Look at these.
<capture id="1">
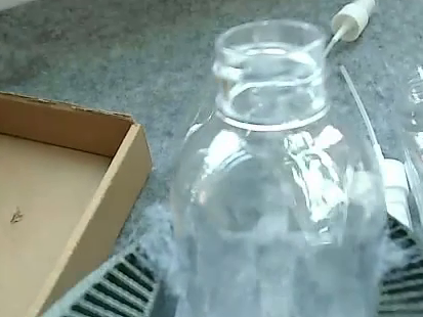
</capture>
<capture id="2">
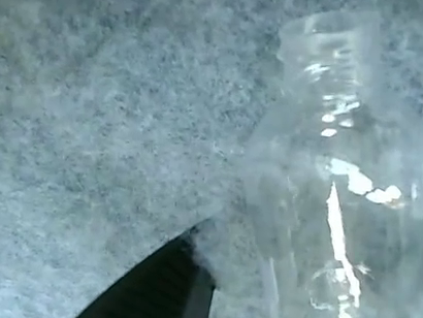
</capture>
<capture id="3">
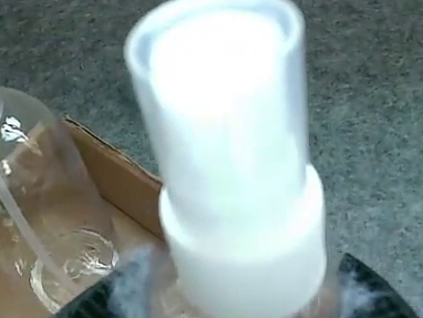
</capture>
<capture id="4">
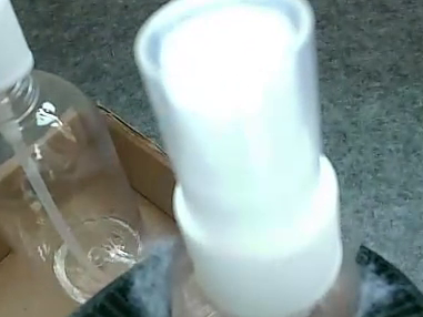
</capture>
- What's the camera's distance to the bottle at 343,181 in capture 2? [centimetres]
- 12.0 cm.
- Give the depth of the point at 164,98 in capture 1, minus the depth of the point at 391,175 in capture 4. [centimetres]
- 12.1 cm.
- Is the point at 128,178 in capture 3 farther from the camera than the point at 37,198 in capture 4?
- Yes.
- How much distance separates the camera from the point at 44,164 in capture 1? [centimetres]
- 30.5 cm.
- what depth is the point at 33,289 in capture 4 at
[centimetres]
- 19.1 cm.
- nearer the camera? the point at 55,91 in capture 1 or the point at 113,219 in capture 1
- The point at 113,219 in capture 1.
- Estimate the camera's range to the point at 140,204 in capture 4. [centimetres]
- 20.7 cm.
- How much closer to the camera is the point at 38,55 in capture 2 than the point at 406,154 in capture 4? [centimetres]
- 9.2 cm.
